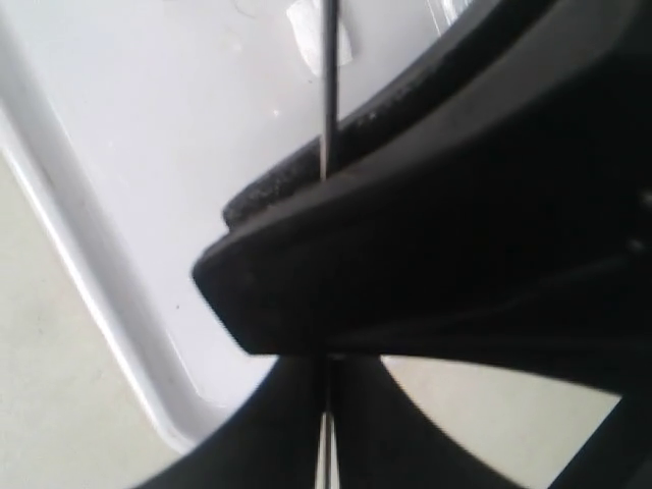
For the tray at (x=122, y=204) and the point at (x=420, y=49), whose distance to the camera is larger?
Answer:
the point at (x=420, y=49)
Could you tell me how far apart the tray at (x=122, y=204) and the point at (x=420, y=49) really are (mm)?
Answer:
144mm
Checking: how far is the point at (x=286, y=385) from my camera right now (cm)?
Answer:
8.5cm
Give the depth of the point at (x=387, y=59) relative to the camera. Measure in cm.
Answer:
22.0cm
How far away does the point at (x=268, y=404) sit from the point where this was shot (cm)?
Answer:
7.9cm
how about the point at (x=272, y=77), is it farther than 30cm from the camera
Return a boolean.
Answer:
false
